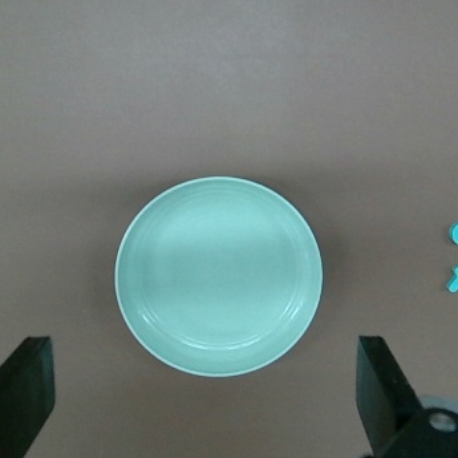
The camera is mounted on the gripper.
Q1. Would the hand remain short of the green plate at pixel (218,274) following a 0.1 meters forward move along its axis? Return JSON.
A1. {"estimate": true}

